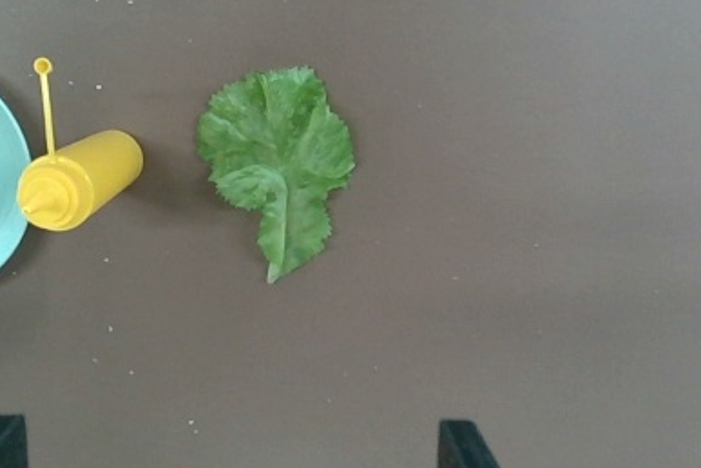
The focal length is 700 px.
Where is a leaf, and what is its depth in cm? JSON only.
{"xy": [274, 146], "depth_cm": 54.9}
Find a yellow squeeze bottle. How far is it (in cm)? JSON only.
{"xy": [69, 182], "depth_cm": 41.8}
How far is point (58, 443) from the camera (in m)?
0.61
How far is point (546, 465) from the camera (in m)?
0.60
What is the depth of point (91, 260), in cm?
58.0
